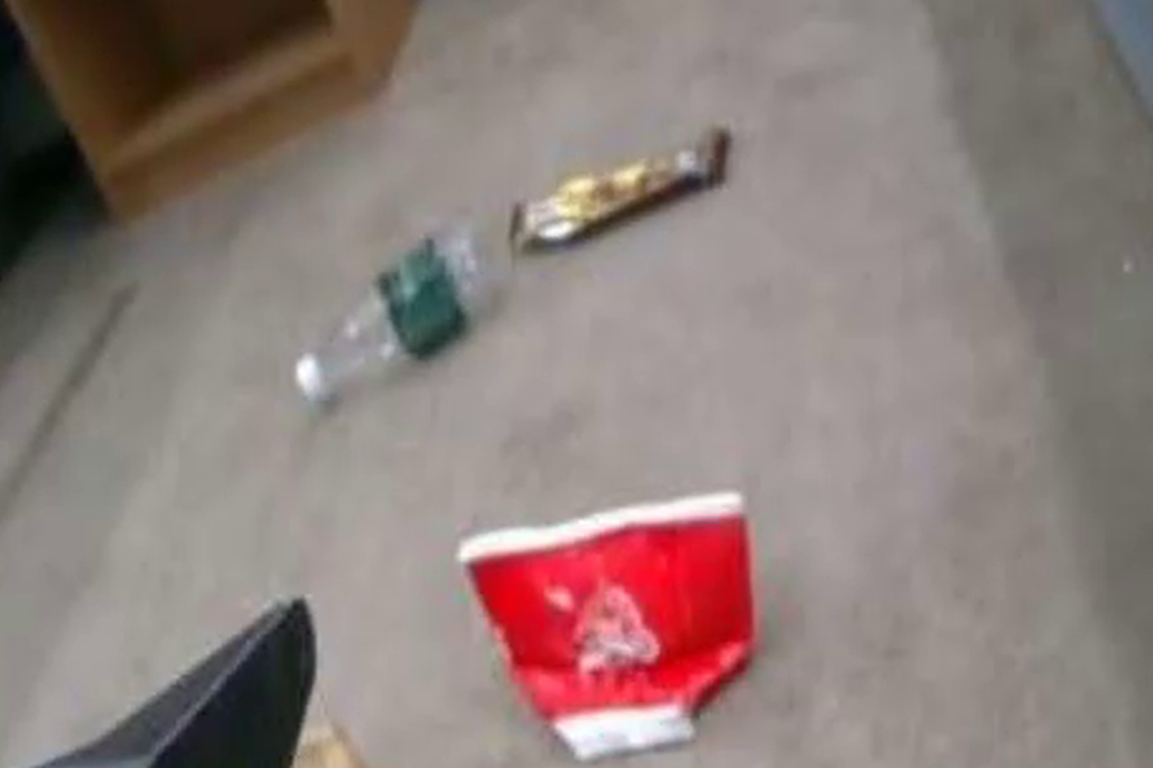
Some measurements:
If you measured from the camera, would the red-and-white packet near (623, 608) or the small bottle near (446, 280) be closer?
The red-and-white packet, by the look of it.

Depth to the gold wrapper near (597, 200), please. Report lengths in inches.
I'd say 43.2 inches.

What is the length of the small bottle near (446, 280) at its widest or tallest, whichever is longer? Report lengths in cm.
I'd say 21.2 centimeters.

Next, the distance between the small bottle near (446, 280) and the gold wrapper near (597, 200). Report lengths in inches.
Roughly 5.9 inches.

